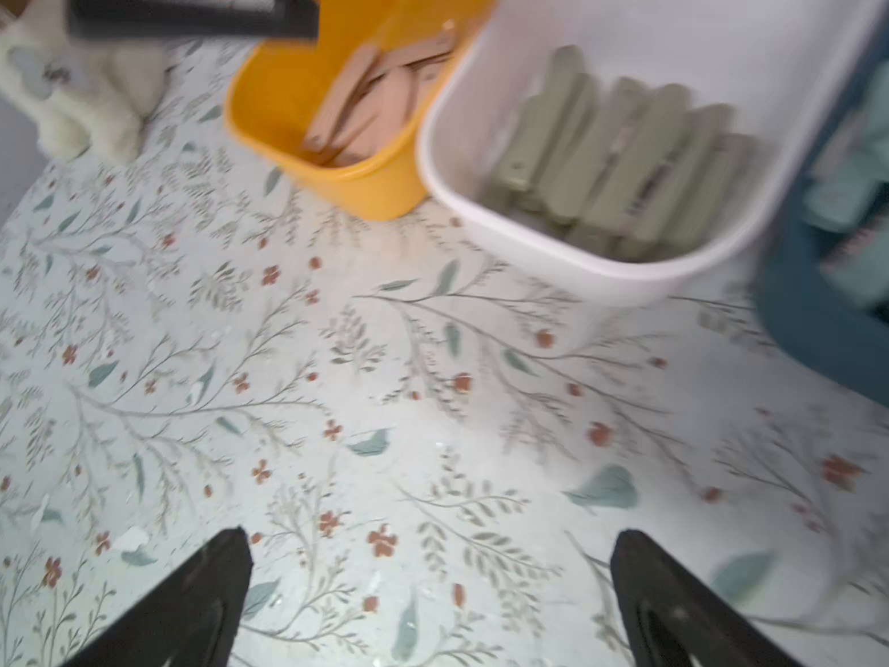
offset to the yellow tub at pixel (x=282, y=81), gripper frame (cm; use signs: + is left and up and forward): +12.0, +12.0, +28.9
jaw tips to the white tub at pixel (x=765, y=55) forward along the gripper's axis (cm): 21.9
the white tub at pixel (x=765, y=55) left-right relation to gripper: right
